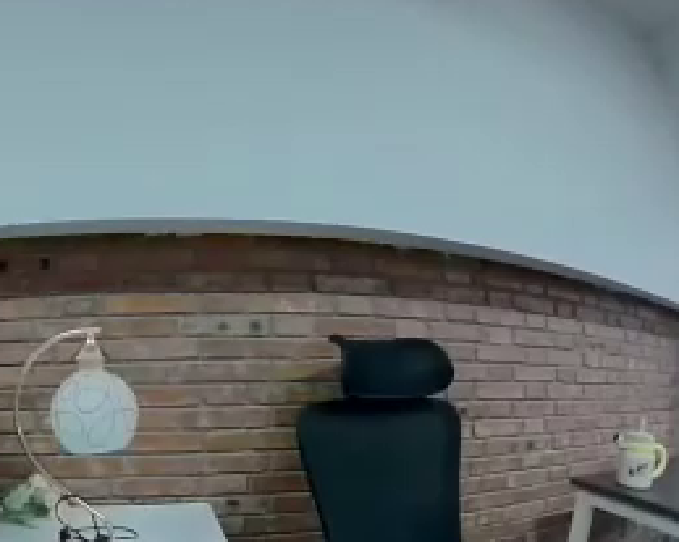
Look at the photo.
How far away from the viewer does point x=326, y=299 sit?
Answer:
approximately 1097 millimetres
What depth would a depth sensor at the camera report for point x=74, y=153?
Answer:
approximately 776 millimetres
Camera-to-point x=318, y=318 range?
Answer:
approximately 1075 millimetres
whether point x=287, y=231 is farther from the viewer than point x=61, y=187
Answer:
yes
the depth at point x=426, y=456?
Answer:
approximately 948 millimetres
From point x=11, y=323, how far is point x=326, y=299?
Answer:
approximately 808 millimetres
How much distance separates the camera from point x=11, y=323?
Answer:
approximately 720 millimetres
